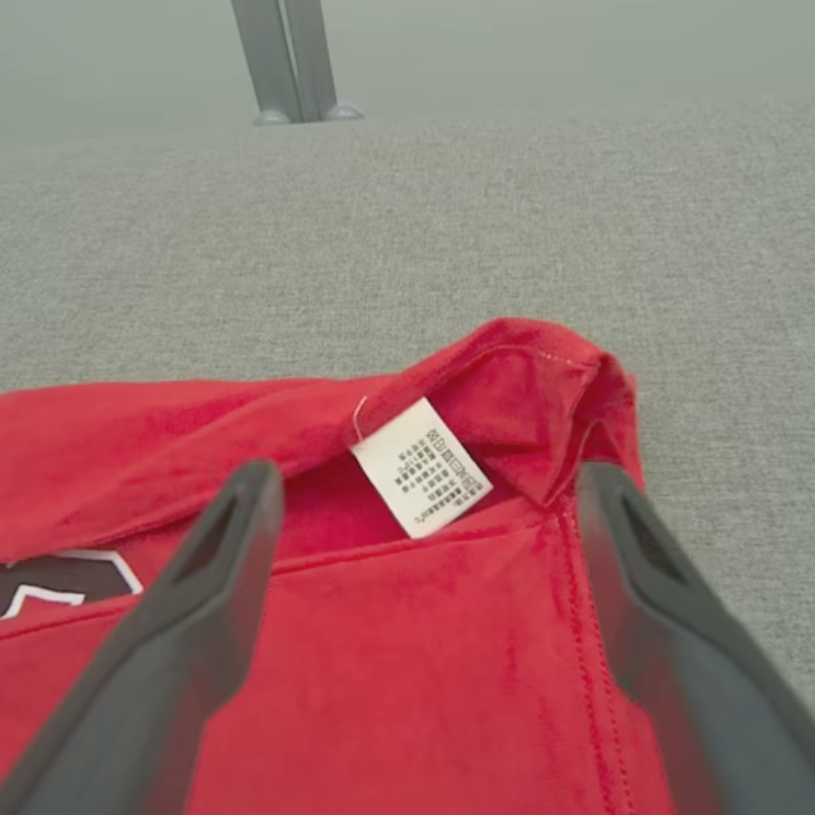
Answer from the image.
- From this photo, how wide is the care label, in millimeters? Number only.
= 26
- What's the depth to the care label, in millimeters? Number only.
= 197
